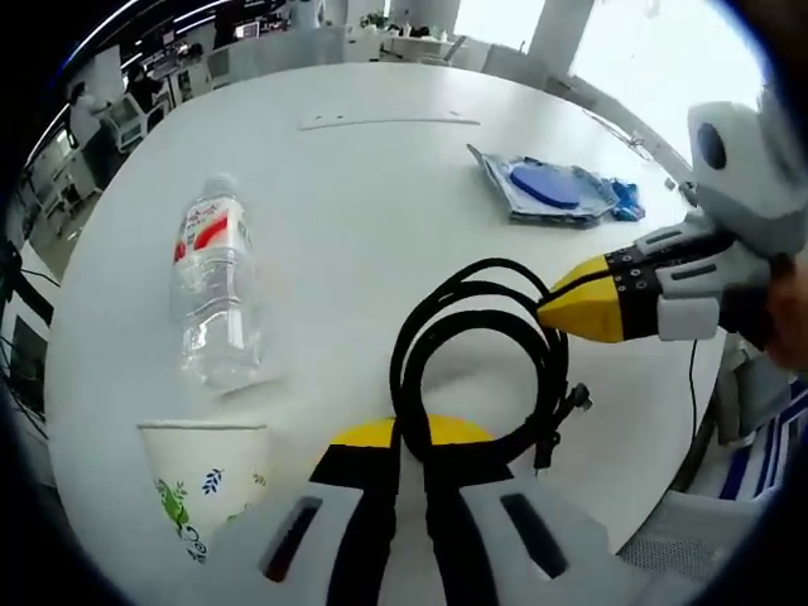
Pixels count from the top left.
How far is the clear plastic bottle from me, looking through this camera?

0.110 m, roughly.

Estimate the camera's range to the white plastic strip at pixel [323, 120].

Around 0.310 m.

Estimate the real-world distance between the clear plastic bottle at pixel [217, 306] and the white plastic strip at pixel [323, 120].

Best guess: 0.335 m.

